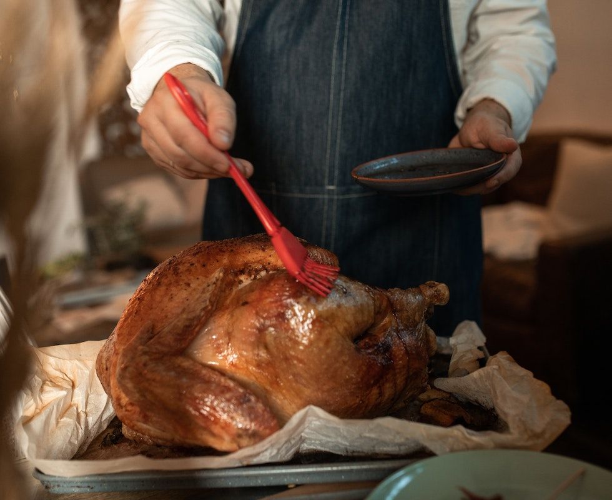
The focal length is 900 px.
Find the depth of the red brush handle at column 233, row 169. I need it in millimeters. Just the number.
852
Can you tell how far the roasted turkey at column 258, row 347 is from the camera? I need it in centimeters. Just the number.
85.7
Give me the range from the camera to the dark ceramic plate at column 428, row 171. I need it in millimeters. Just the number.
1046
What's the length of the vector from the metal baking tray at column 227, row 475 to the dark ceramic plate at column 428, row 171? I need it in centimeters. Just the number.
44.3
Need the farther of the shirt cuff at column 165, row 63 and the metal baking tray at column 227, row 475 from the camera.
shirt cuff
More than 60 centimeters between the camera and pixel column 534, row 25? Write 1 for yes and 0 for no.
1
